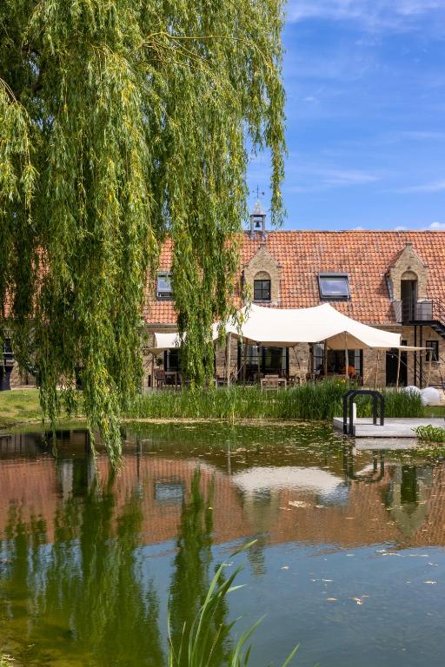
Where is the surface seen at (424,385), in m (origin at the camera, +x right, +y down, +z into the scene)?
(8.35, 2.14, 32.56)

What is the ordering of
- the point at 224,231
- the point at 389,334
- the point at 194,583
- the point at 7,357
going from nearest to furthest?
the point at 194,583 → the point at 224,231 → the point at 389,334 → the point at 7,357

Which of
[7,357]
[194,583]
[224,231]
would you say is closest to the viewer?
[194,583]

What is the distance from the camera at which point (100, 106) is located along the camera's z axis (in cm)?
765

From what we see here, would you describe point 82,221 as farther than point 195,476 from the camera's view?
No

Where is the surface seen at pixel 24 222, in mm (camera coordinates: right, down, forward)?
(-1985, -1113, 7914)

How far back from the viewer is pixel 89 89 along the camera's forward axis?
7.86 metres

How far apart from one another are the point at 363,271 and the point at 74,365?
2774cm

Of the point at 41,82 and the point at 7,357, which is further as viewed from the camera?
the point at 7,357

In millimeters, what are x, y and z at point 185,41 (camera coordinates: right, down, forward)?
(-470, -3720, 10023)

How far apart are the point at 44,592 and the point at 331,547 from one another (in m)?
3.10

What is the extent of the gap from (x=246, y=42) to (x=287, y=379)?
1937 centimetres

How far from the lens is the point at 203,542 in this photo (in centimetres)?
872

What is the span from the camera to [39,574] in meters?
7.60

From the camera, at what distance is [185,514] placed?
10070 mm

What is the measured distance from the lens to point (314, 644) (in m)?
5.94

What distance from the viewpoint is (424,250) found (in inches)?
1400

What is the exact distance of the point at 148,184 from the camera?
8.63 m

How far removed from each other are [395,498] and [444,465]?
3316mm

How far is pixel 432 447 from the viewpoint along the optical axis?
1596 cm

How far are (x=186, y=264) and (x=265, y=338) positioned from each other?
1471 centimetres

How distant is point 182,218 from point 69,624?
14.9 feet
